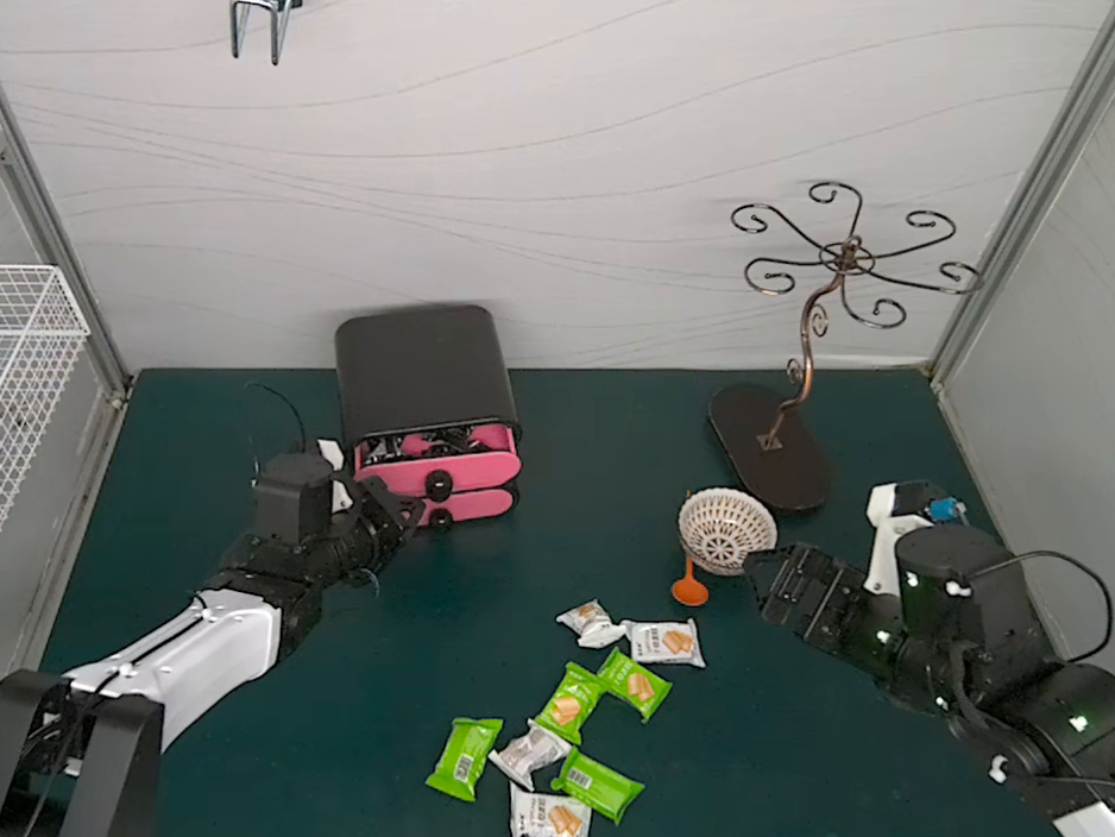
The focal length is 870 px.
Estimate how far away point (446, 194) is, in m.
1.070
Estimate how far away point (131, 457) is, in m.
1.166
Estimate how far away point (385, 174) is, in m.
1.046
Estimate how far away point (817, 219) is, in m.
0.951
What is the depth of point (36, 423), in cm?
74.1
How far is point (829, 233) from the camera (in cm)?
94.7
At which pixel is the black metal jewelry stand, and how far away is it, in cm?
(787, 473), 111.0 cm
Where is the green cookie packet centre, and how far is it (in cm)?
(567, 711), 90.7 cm
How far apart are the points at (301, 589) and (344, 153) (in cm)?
56.0
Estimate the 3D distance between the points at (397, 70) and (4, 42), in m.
0.408
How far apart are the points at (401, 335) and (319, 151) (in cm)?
23.4
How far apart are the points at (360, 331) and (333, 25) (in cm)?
33.9
